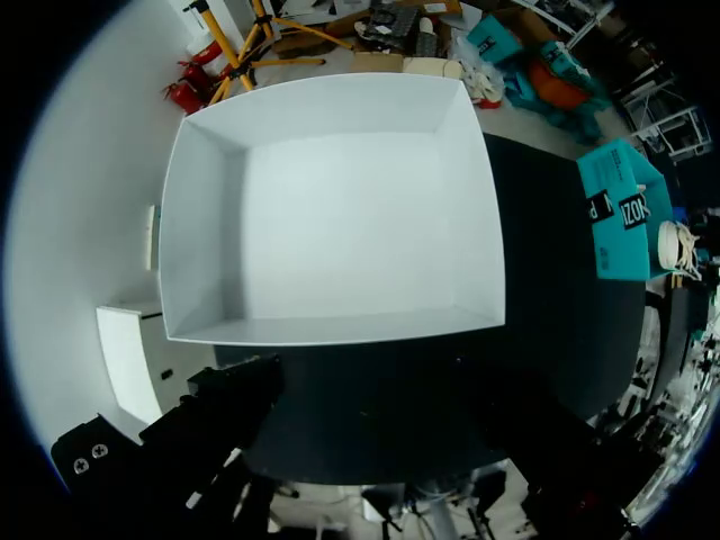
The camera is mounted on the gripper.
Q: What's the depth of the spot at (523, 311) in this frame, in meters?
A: 0.348
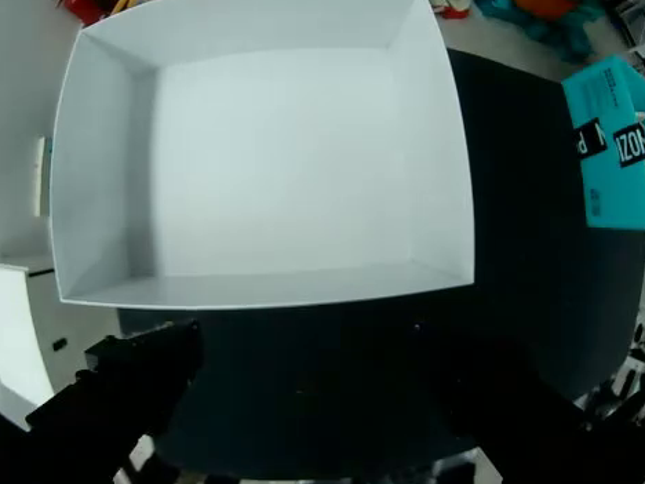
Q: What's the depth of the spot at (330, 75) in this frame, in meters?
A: 0.327
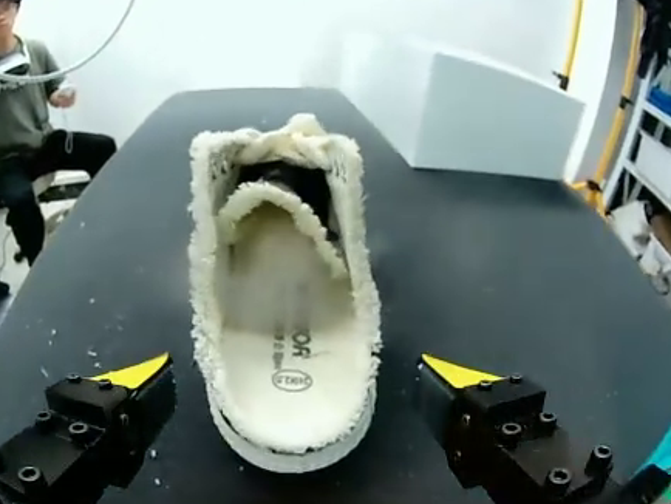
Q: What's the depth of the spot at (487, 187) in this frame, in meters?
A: 0.365
